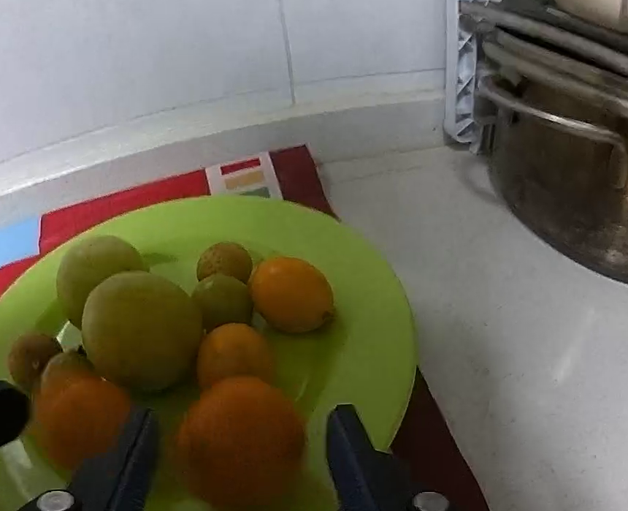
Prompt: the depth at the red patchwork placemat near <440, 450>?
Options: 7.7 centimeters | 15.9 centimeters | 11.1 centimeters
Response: 15.9 centimeters

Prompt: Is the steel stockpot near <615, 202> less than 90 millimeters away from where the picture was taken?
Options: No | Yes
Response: No

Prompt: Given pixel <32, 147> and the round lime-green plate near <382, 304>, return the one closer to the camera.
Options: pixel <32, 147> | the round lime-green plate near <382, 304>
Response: the round lime-green plate near <382, 304>

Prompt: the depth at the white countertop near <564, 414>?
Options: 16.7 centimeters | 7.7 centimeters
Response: 16.7 centimeters

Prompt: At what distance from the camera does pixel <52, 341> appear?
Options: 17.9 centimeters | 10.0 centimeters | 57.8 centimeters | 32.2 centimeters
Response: 17.9 centimeters

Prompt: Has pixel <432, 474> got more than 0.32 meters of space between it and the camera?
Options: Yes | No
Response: No

